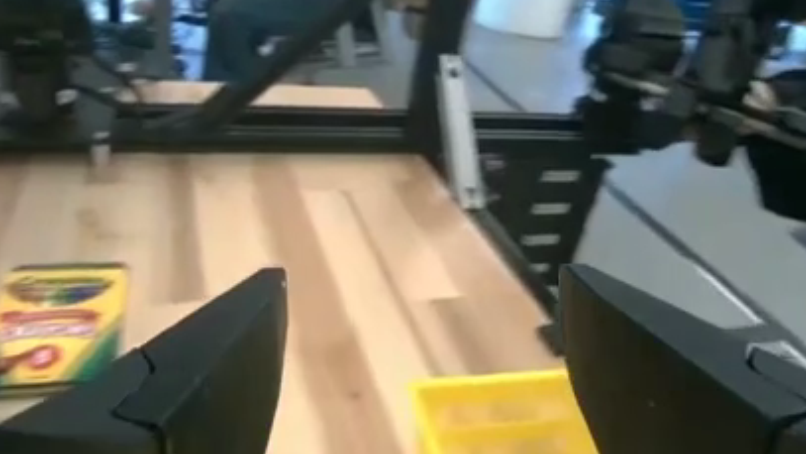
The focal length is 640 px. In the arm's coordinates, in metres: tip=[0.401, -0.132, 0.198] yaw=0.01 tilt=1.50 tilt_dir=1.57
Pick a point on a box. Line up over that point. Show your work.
Box: pixel (48, 345)
Where the gripper would land: below the image
Error right in the image ≈ -0.165 m
Error up in the image ≈ 0.190 m
Image right, in the arm's axes = (cos(yaw), sin(yaw)) = (cos(0.01), sin(0.01)) = (1.000, 0.010)
Image up, in the arm's axes = (-sin(yaw), cos(yaw)) = (-0.010, 1.000)
Move = error right * image right + error up * image up = -0.165 * (1.000, 0.010) + 0.190 * (-0.010, 1.000) = (-0.167, 0.188) m
New position = tip + move = (0.401, -0.132) + (-0.167, 0.188) = (0.234, 0.056) m
Length of the move = sqrt((-0.167)^2 + 0.188^2) = 0.251 m
Lined up already (within 0.02 m)? 0.251 >= 0.02, so no
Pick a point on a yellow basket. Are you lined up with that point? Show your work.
Yellow basket: pixel (507, 437)
Where the gripper would land: below the image
Error right in the image ≈ 0.082 m
Error up in the image ≈ 0.149 m
Image right, in the arm's axes = (cos(yaw), sin(yaw)) = (cos(0.01), sin(0.01)) = (1.000, 0.010)
Image up, in the arm's axes = (-sin(yaw), cos(yaw)) = (-0.010, 1.000)
Move = error right * image right + error up * image up = 0.082 * (1.000, 0.010) + 0.149 * (-0.010, 1.000) = (0.081, 0.150) m
New position = tip + move = (0.401, -0.132) + (0.081, 0.150) = (0.482, 0.018) m
Length of the move = sqrt(0.081^2 + 0.150^2) = 0.170 m
Lined up (within 0.02 m)? 0.170 >= 0.02, so no
